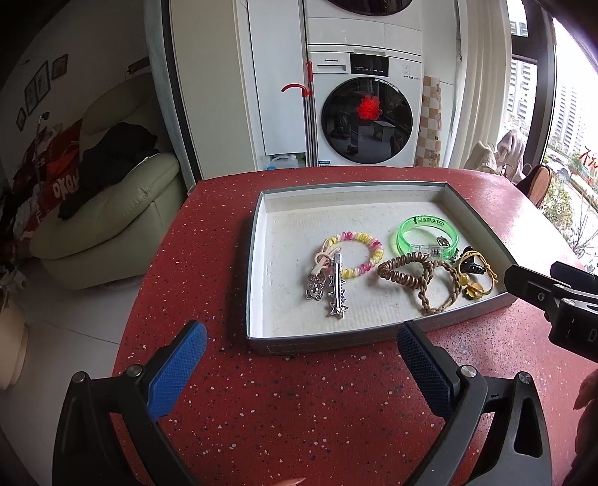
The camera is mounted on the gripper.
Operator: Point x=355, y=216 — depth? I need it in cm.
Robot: Roughly 30.0 cm.
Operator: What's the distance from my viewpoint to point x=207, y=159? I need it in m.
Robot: Depth: 0.875 m.
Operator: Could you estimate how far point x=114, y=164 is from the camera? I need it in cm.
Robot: Close to 72.4 cm.
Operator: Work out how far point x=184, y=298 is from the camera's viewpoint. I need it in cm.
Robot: Depth: 22.9 cm.
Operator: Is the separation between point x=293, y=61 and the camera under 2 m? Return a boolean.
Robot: True
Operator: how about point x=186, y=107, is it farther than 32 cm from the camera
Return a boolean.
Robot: True
